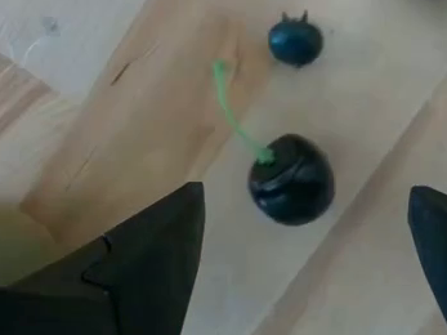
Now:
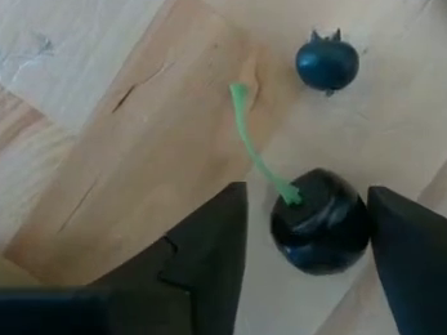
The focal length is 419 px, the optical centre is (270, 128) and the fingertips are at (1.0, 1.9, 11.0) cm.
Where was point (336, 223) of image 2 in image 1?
[304, 178]
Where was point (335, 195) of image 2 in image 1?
[304, 155]
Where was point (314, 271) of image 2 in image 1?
[289, 221]
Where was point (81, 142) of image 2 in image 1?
[84, 112]
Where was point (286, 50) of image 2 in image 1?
[261, 30]
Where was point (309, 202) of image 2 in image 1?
[281, 161]
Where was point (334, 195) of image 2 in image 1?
[302, 155]
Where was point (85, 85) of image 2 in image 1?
[87, 62]
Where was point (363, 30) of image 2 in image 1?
[331, 11]
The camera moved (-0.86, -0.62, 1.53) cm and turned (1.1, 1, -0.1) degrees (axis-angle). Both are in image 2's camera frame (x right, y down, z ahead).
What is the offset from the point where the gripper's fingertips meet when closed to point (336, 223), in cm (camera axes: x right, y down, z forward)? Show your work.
Match in image 1: (304, 178)
Lens distortion: small
Without the rotation = (304, 178) rotated by (-1.1, -1, 0.1) degrees = (297, 186)
Parallax in x = 297 - 336 = -39 px
Pixels from centre = 297 - 270 = 27 px
Depth = (focal length * move right - pixels from centre * move ahead) / parallax = (419 * (-0.86) - 27 * 1.53) / (-39) = (-360.34 - 41.31) / (-39) = -401.65 / (-39) = 10.3 cm
Right of the camera = (x - centre x) * depth / focal length = (336 - 270) * 10.3 / 419 = 1.6 cm
Down from the camera = (y - centre y) * depth / focal length = (223 - 128) * 10.3 / 419 = 2.3 cm
From the fingertips = (right, down, depth) - fingertips = (1.6, 2.3, 10.3) - (1.0, 1.9, 11.0) = (0.6, 0.4, -0.7) cm
Between the fingers? yes
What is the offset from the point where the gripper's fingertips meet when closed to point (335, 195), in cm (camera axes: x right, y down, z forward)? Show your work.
Match in image 1: (304, 155)
Lens distortion: small
Without the rotation = (304, 155) rotated by (-1.1, -1, 0.1) degrees = (297, 163)
Parallax in x = 297 - 335 = -38 px
Pixels from centre = 297 - 270 = 27 px
Depth = (focal length * move right - pixels from centre * move ahead) / parallax = (419 * (-0.86) - 27 * 1.53) / (-38) = (-360.34 - 41.31) / (-38) = -401.65 / (-38) = 10.6 cm
Right of the camera = (x - centre x) * depth / focal length = (335 - 270) * 10.6 / 419 = 1.6 cm
Down from the camera = (y - centre y) * depth / focal length = (195 - 128) * 10.6 / 419 = 1.7 cm
From the fingertips = (right, down, depth) - fingertips = (1.6, 1.7, 10.6) - (1.0, 1.9, 11.0) = (0.6, -0.2, -0.4) cm
Between the fingers? yes
